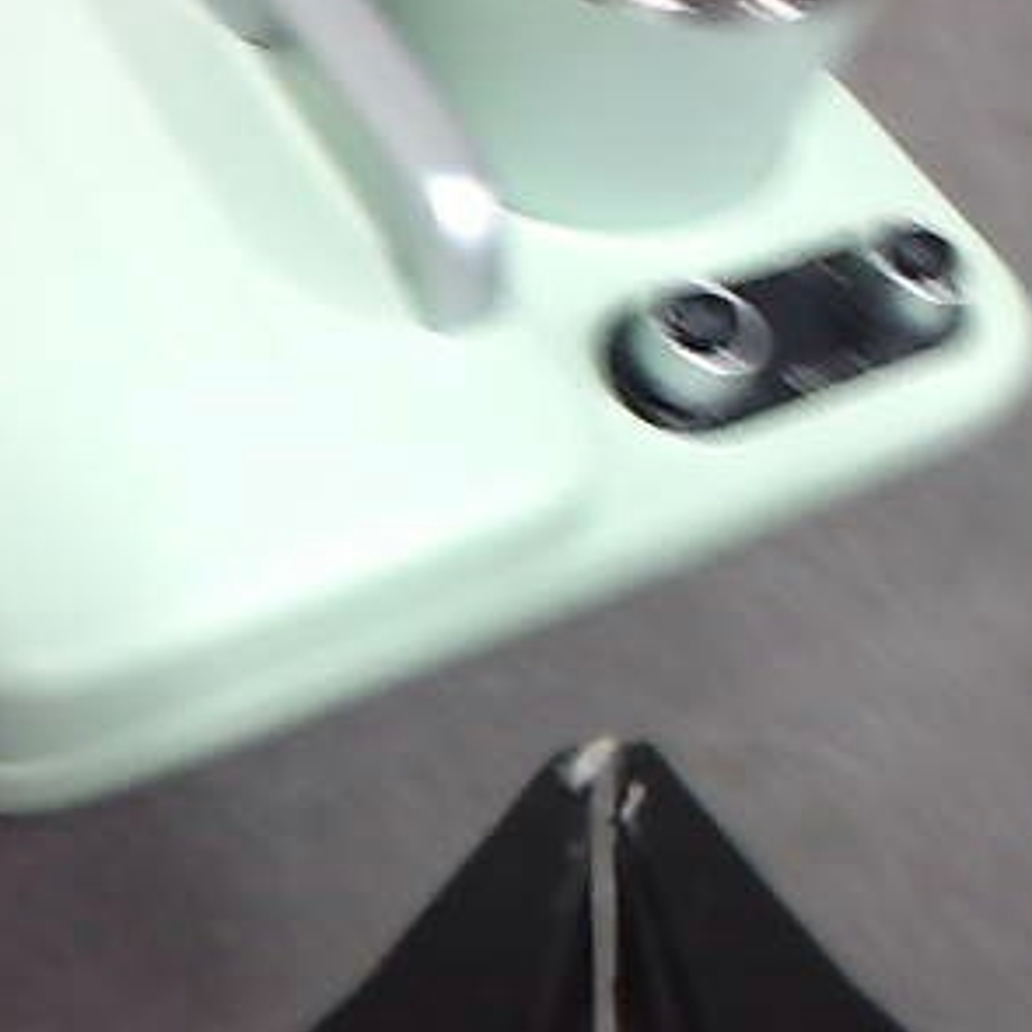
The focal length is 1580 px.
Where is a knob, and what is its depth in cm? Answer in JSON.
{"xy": [697, 348], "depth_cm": 42.9}
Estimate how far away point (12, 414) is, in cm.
34.4
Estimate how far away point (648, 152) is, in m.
0.446
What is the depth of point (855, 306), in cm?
47.2
